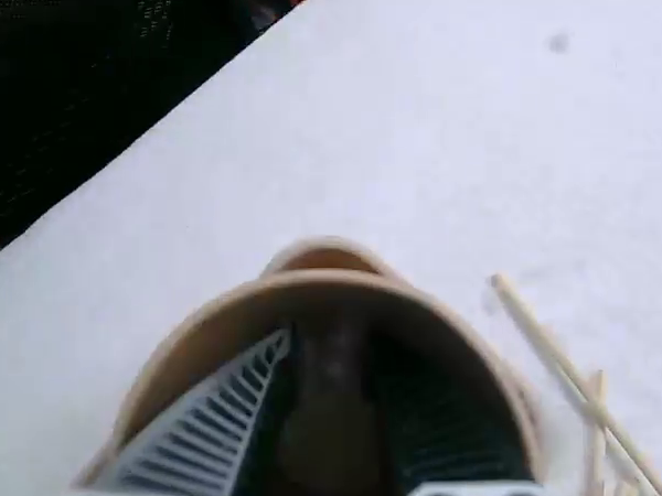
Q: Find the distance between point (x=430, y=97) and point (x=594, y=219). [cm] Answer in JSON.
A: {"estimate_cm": 11.9}
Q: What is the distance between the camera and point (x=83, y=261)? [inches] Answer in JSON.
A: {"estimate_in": 12.7}
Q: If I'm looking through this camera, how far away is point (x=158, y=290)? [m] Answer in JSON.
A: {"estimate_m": 0.306}
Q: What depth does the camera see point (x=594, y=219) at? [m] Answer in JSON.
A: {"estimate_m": 0.272}
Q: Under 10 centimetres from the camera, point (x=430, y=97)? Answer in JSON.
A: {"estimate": false}
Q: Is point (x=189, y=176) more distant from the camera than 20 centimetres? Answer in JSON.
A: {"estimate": true}
